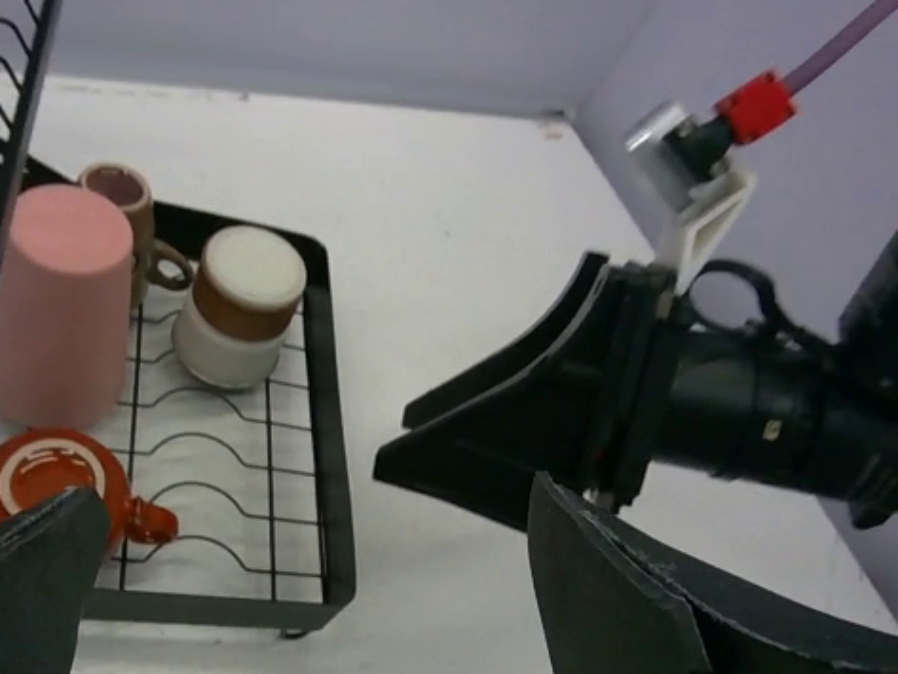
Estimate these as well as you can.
> If the robot exchanged the positions of the tall salmon-pink tumbler and the cream-and-brown cup @ column 232, row 321, would the cream-and-brown cup @ column 232, row 321 appear on the left or right of the tall salmon-pink tumbler?
A. right B. left
B
> If this photo were printed on thin paper and held up to a light, would the tall salmon-pink tumbler look to the left or right of the cream-and-brown cup @ column 232, row 321 when seen from the front?
A. left B. right
A
